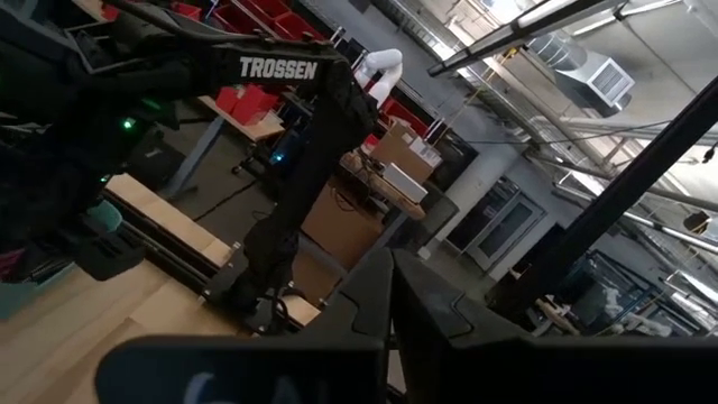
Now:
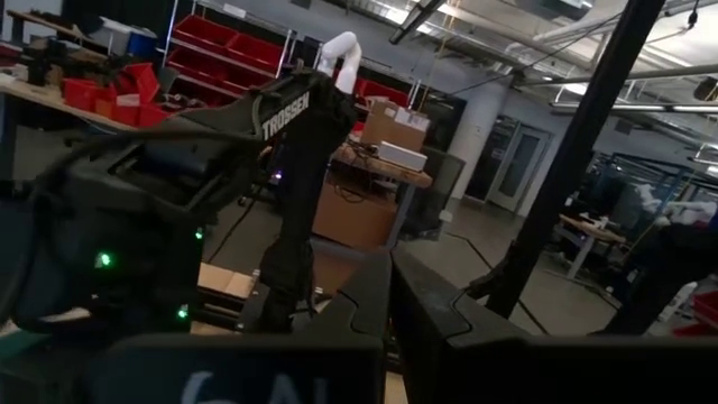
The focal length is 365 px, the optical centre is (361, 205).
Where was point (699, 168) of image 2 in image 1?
[666, 291]
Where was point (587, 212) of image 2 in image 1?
[553, 295]
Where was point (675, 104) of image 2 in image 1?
[665, 226]
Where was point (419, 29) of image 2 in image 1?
[458, 71]
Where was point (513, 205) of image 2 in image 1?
[487, 265]
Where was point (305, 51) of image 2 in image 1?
[348, 51]
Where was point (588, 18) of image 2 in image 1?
[615, 119]
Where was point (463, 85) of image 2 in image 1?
[480, 138]
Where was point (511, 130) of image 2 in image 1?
[509, 194]
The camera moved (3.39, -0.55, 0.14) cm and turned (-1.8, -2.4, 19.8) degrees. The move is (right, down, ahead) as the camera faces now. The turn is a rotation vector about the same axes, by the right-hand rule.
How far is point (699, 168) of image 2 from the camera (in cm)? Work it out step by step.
Same point in image 1: (666, 291)
Lens distortion: small
Without the rotation = (666, 291) rotated by (1.8, 2.4, -19.8) degrees = (702, 168)
Shift in x = 702 - 699 = 3 px, too small to triangulate
Depth by eye ≈ 467.3 cm
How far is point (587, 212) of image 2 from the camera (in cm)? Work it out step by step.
Same point in image 1: (553, 295)
Lens distortion: small
Without the rotation = (553, 295) rotated by (1.8, 2.4, -19.8) degrees = (590, 211)
Shift in x = 590 - 587 = 3 px, too small to triangulate
Depth by eye ≈ 532.1 cm
